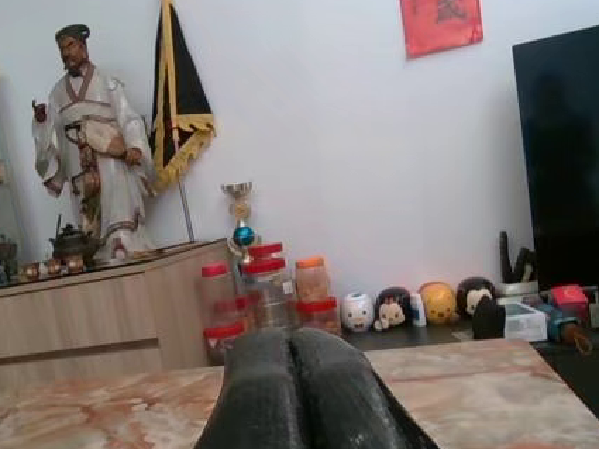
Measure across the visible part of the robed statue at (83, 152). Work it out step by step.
Actual size ≈ 32.2 cm
Edges: (42, 177), (141, 118)
Size in pixels = √((141 − 42)² + (177 − 118)²) = 115 px
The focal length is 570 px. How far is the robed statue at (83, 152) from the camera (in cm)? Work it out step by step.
Depth = focal length × actual size / size in pixels = 570 × 32.2 / 115 = 159.6 cm
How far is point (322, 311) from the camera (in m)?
1.500
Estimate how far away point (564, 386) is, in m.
0.582
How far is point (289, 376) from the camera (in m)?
0.078
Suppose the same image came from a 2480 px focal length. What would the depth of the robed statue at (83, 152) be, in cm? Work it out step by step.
Depth = focal length × actual size / size in pixels = 2480 × 32.2 / 115 = 694.4 cm
